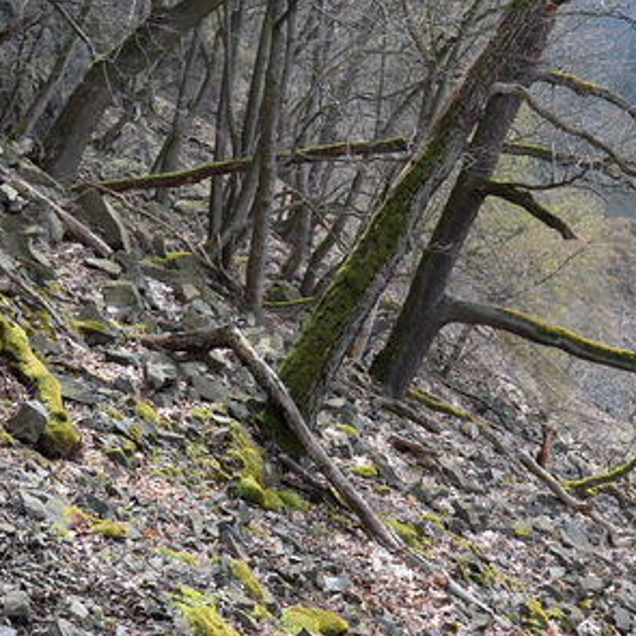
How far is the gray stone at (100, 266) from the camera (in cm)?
698.4
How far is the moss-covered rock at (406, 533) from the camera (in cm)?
562.5
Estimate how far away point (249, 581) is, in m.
3.81
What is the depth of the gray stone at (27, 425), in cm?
395.5
